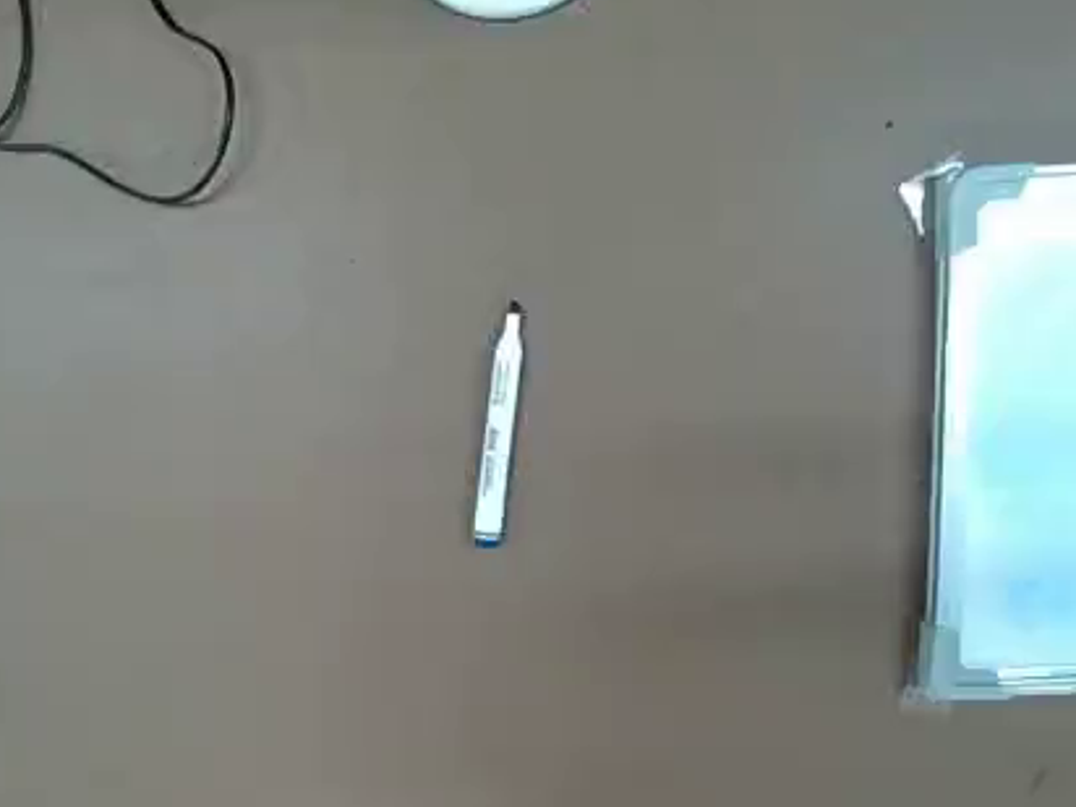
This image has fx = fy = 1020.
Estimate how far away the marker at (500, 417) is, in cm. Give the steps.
Physical span ~ 13.7 cm
Endpoints: (487, 547), (512, 302)
Apparent span = sqrt((512 - 487)**2 + (547 - 302)**2) = 246 px
Distance from the camera = focal length * physical span / apparent span = 1020 * 13.7 / 246 = 56.8 cm
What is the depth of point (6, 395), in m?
0.58
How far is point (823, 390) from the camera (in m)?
0.57
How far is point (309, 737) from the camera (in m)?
0.61
